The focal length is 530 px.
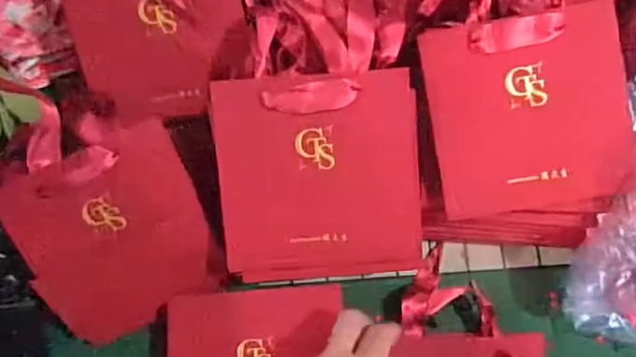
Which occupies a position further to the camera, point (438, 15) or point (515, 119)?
point (438, 15)

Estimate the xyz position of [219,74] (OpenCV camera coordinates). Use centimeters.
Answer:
(-8.3, -8.8, 44.7)

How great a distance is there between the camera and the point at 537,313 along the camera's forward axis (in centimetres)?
45.2

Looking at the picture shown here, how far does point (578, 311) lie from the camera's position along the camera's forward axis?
426mm

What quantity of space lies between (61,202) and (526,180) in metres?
0.353

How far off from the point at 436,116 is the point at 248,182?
147mm

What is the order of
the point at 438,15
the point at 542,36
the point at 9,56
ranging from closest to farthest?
the point at 542,36 < the point at 438,15 < the point at 9,56

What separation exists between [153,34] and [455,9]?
24.4cm

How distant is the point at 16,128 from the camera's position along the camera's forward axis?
426 millimetres

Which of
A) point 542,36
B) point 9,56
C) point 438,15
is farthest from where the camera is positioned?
point 9,56

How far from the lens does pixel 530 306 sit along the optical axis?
0.454 m

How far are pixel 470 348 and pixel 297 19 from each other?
292 millimetres

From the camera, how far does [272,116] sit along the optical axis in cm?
37.4

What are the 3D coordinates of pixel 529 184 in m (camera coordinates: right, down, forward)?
(0.155, 0.004, 0.390)

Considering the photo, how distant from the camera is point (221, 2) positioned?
0.437 meters

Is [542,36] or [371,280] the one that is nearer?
[542,36]

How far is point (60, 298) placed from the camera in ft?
1.383

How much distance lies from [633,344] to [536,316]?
7.6cm

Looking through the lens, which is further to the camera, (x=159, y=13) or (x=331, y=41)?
(x=159, y=13)

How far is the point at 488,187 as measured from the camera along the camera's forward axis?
0.395m

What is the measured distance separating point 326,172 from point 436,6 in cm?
16.7

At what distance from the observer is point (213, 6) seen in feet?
1.430

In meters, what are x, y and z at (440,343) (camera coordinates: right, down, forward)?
(0.099, 0.134, 0.430)
